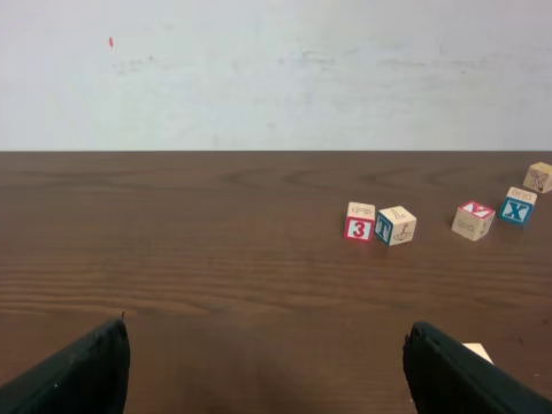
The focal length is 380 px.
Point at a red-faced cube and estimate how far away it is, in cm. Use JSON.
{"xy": [361, 212], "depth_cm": 40.7}
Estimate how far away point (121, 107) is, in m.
0.58
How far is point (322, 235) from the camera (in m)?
0.42
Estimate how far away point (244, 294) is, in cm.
34.3
